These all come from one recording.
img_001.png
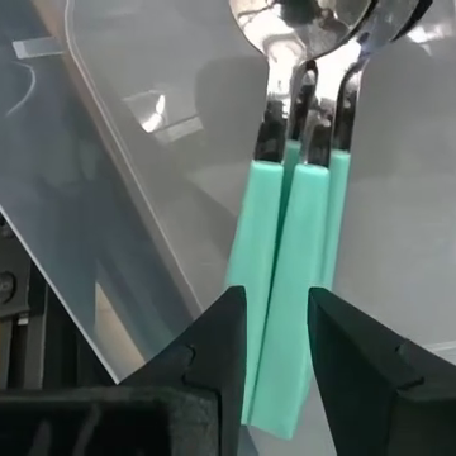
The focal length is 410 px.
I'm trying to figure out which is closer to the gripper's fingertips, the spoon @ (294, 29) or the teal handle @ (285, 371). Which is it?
the teal handle
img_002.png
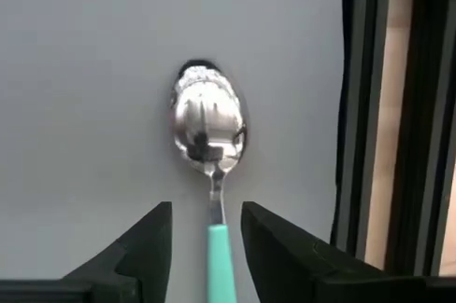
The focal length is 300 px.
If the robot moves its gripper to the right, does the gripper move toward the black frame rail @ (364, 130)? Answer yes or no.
yes
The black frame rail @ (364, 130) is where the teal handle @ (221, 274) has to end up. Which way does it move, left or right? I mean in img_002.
right
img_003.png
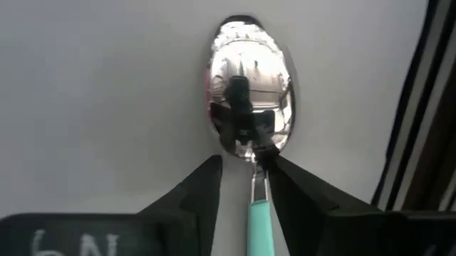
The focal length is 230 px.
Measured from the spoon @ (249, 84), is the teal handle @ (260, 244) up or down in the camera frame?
down
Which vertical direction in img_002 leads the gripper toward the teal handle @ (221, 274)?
down
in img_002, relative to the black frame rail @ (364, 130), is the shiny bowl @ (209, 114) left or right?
left
